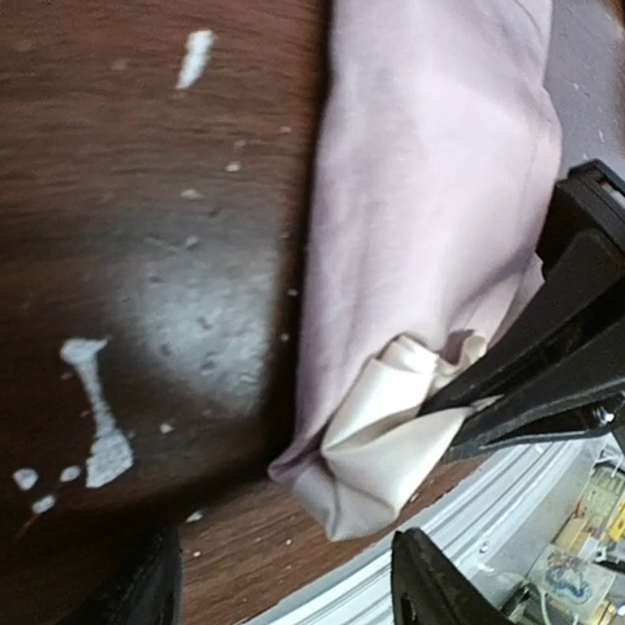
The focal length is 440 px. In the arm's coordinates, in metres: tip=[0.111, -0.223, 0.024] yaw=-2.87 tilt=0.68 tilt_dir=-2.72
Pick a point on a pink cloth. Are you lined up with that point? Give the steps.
Pink cloth: pixel (440, 149)
Where the gripper would land if it went straight down: (245, 509)
Gap right in the image ≈ 0.048 m
Gap up in the image ≈ 0.088 m
Image right, in the arm's axes = (cos(yaw), sin(yaw)) = (cos(-2.87), sin(-2.87)) = (-0.963, -0.268)
Image up, in the arm's axes = (-sin(yaw), cos(yaw)) = (0.268, -0.963)
Move = gap right × image right + gap up × image up = 0.048 × (-0.963, -0.268) + 0.088 × (0.268, -0.963) = (-0.023, -0.098) m
Goal = tip + move = (0.111, -0.223) + (-0.023, -0.098) = (0.088, -0.321) m
Length of the move = √((-0.023)² + (-0.098)²) = 0.101 m
Lined up (within 0.02 m)? 0.101 ≥ 0.02, so no
